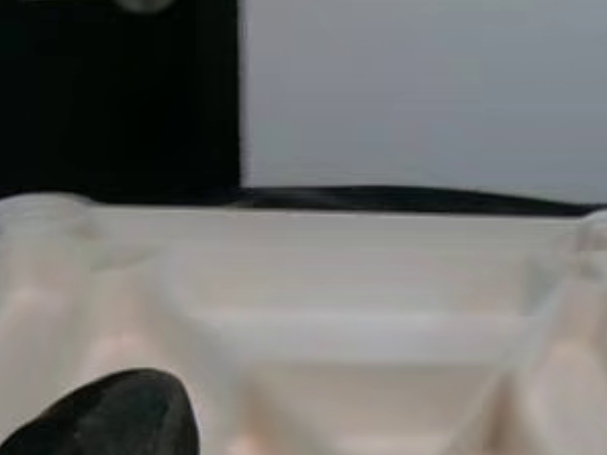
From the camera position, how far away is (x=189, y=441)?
0.329 ft

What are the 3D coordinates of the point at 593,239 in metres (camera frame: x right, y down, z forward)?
(0.144, 0.006, 0.401)

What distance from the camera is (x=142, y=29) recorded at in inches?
28.50

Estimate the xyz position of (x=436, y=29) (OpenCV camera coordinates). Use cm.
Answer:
(10.2, -14.8, 62.9)

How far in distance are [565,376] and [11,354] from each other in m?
0.235

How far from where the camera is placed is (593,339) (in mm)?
377

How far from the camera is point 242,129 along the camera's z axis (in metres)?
0.660

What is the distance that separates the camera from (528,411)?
0.335 metres

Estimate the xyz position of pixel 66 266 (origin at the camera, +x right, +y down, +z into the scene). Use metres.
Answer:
(-0.107, 0.018, 0.388)

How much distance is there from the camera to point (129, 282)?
15.46 inches

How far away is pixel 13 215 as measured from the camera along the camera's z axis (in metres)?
0.417

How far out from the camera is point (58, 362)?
348 mm

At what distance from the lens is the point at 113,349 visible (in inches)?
14.29

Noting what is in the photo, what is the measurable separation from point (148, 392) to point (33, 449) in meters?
0.019
